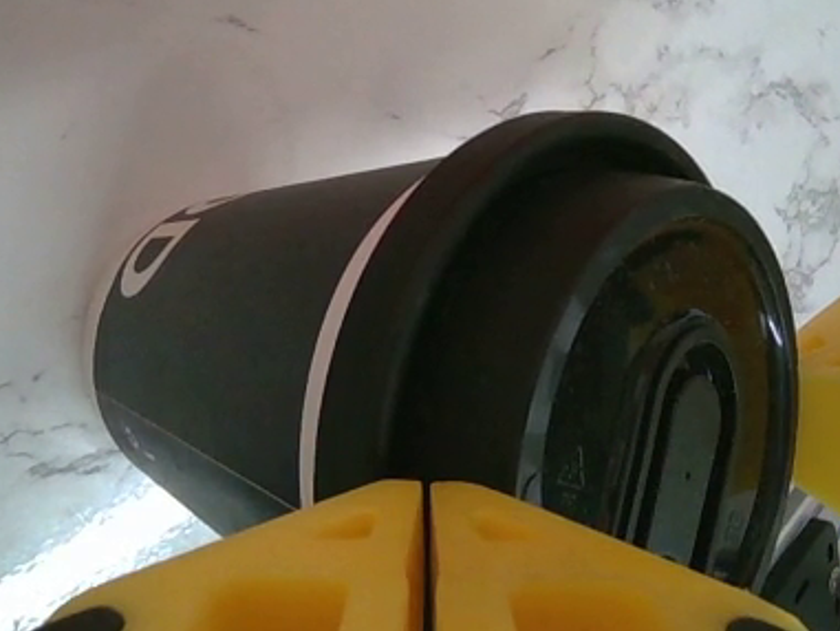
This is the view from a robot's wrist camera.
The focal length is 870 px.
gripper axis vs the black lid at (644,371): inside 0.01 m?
No.
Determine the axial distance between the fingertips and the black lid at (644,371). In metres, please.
Around 0.022 m.
